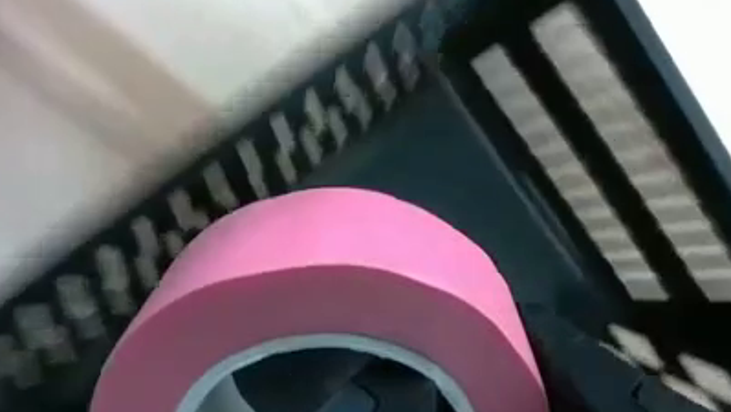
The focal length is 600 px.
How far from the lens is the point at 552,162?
5.77 inches

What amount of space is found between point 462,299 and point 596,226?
0.091 m

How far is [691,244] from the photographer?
0.131 m

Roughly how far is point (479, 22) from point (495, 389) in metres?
0.087

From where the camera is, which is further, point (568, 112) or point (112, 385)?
point (568, 112)

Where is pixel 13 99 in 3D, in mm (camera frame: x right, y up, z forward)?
(-73, 22, 135)

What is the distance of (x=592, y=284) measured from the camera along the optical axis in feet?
0.524

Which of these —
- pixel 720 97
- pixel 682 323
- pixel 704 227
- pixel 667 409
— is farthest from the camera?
pixel 720 97

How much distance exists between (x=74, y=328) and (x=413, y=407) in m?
0.096

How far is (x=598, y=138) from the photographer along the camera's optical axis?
0.131 meters

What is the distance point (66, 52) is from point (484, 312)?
111 mm

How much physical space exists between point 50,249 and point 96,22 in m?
0.050

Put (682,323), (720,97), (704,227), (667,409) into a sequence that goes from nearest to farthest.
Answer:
(667,409), (704,227), (682,323), (720,97)

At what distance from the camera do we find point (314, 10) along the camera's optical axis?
148mm

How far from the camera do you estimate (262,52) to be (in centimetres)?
14.6

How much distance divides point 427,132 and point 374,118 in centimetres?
1.4

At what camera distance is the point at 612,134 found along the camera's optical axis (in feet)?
0.417

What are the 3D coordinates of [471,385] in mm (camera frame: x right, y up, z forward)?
(14, -23, 76)

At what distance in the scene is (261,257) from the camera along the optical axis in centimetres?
7.7

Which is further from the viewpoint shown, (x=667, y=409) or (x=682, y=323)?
(x=682, y=323)

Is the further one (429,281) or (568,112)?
(568,112)

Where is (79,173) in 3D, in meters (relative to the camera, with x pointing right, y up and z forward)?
(-0.061, 0.007, 0.137)

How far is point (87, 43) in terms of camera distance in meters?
0.138
